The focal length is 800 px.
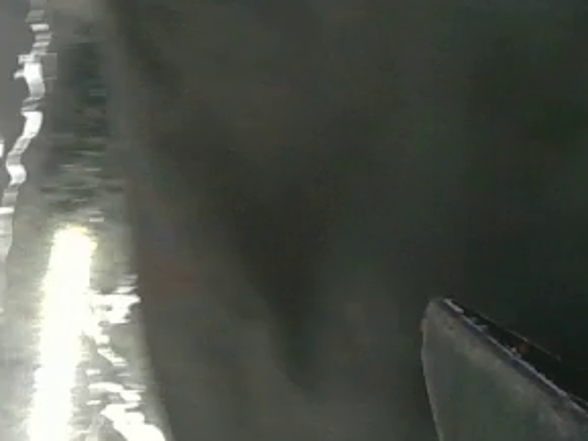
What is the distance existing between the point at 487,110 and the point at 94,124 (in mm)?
169

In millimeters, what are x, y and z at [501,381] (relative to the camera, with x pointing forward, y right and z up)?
(113, 28, -22)

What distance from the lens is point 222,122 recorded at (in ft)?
0.68

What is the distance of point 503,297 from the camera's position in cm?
18.4

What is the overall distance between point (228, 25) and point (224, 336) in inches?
3.19

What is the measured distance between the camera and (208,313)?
0.697 ft

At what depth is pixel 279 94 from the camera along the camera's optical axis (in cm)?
20.0

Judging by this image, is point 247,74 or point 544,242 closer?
point 544,242

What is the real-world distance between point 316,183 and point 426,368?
0.206 ft

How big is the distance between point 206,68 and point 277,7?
0.03 meters

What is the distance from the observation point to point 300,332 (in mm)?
203

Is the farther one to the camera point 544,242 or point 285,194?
point 285,194

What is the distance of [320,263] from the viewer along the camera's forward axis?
20.0 centimetres

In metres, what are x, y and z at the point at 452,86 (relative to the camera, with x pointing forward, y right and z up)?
(0.183, 0.035, 0.030)

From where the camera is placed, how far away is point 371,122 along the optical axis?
192mm

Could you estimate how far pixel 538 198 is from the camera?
18.1cm

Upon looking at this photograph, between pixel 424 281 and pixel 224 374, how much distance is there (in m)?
0.06

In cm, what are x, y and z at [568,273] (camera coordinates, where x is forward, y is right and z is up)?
(18.0, 5.9, -1.1)

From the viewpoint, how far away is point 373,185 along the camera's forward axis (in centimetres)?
19.4

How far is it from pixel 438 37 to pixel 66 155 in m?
0.17
